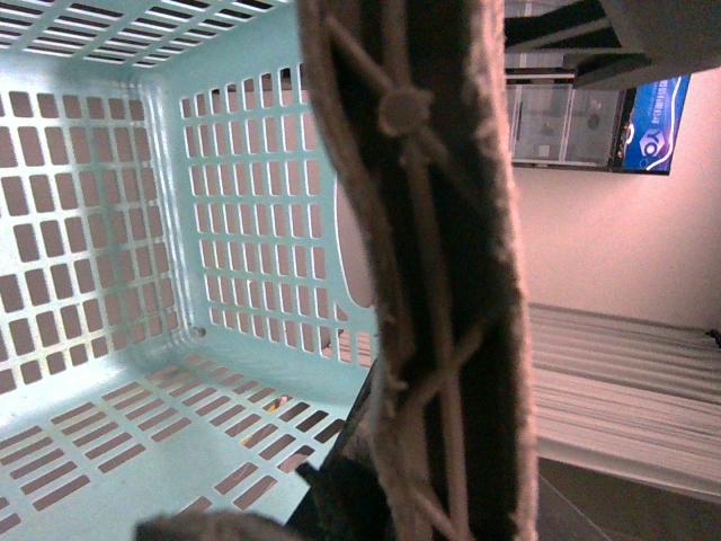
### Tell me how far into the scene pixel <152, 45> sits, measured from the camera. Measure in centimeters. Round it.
25 centimeters

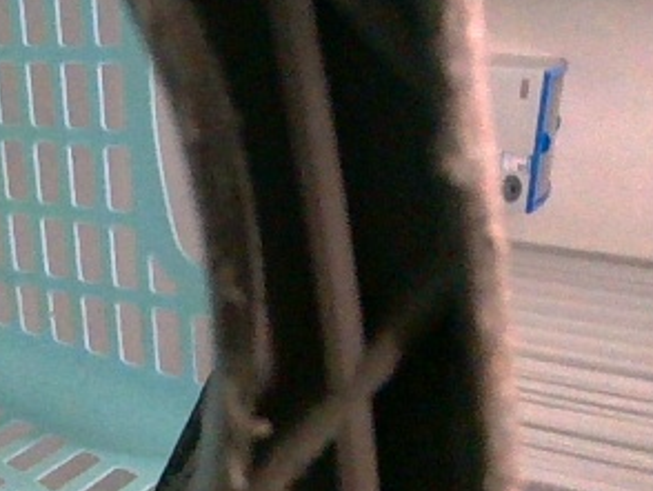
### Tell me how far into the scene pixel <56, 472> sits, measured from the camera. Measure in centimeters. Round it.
29 centimeters

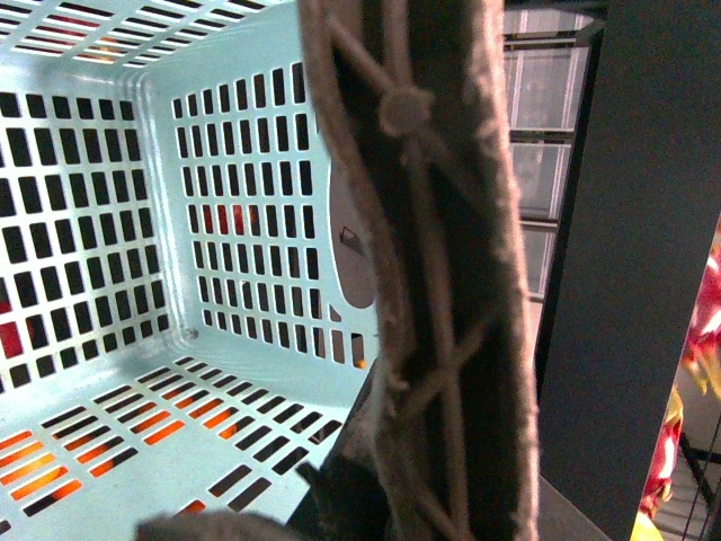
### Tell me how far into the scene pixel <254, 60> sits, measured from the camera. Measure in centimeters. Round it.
27 centimeters

